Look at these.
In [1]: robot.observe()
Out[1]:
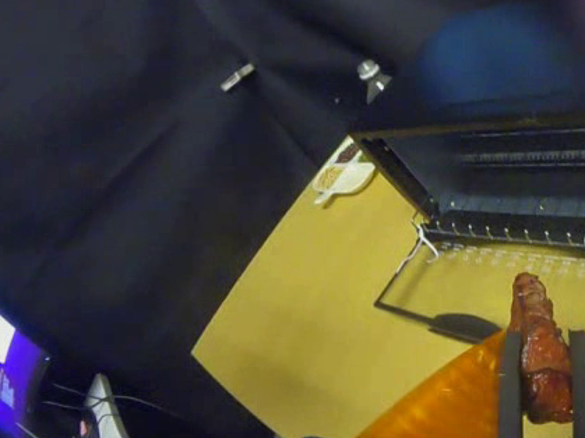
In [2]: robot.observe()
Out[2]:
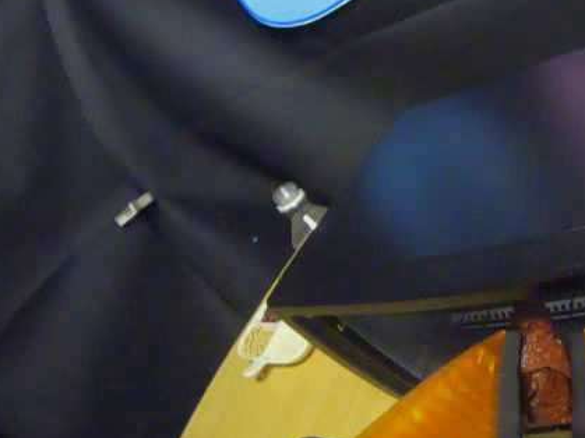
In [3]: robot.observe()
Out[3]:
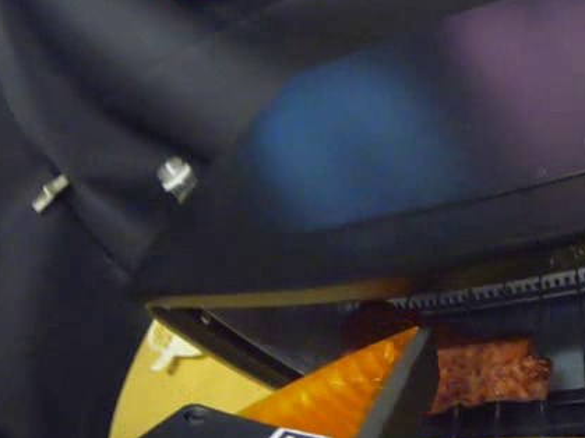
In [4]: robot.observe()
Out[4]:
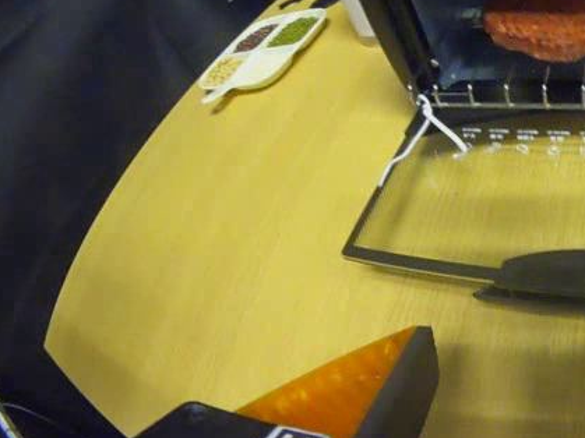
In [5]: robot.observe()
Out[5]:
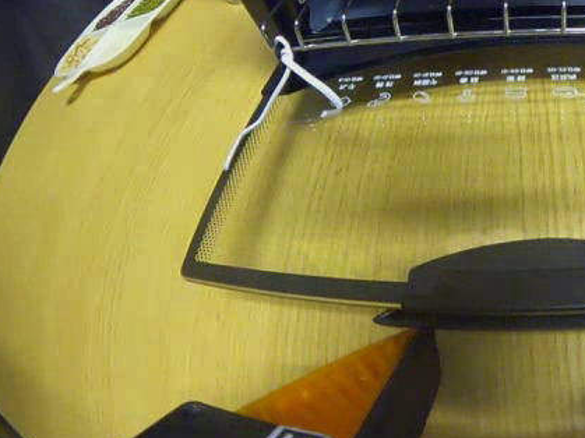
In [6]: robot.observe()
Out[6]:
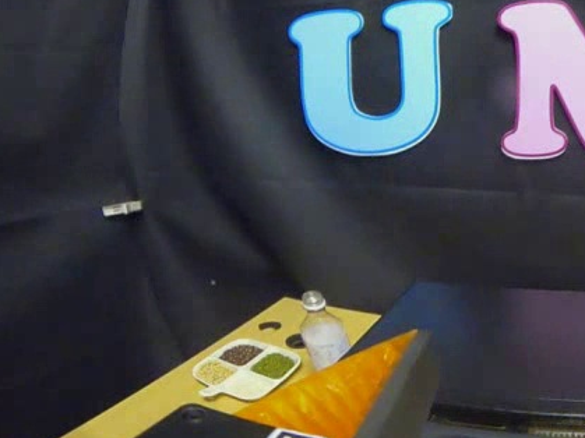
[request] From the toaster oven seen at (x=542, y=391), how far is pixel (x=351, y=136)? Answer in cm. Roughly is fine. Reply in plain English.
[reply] They're about 65 cm apart.
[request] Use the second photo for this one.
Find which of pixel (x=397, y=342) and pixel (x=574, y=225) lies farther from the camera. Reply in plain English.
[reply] The more distant is pixel (x=397, y=342).
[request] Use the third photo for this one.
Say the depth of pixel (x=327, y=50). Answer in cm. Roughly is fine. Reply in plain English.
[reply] 62 cm, roughly.
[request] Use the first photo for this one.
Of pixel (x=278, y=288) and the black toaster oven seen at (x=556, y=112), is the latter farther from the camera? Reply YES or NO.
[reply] NO
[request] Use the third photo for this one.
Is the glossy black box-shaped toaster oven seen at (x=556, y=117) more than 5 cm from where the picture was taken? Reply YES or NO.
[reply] YES
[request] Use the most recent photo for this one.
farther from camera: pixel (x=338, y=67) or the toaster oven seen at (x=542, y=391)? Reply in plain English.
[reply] Pixel (x=338, y=67).
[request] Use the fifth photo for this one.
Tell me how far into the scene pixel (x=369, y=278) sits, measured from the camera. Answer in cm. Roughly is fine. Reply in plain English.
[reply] Close to 19 cm.
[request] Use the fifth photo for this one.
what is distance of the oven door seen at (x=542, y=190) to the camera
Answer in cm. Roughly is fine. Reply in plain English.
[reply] Estimated at 16 cm.
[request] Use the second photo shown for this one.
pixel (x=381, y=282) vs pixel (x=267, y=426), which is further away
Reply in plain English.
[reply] It's pixel (x=267, y=426).
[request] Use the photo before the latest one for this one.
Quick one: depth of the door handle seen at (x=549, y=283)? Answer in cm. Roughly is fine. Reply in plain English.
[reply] I'd estimate 11 cm.
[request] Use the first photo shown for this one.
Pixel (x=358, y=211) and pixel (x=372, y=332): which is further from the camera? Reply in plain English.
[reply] My answer is pixel (x=358, y=211).
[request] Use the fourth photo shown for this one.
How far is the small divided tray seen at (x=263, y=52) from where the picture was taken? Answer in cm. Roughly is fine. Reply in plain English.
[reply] About 54 cm from the camera.
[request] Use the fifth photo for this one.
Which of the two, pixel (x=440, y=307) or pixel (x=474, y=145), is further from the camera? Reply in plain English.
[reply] Pixel (x=474, y=145) is more distant.
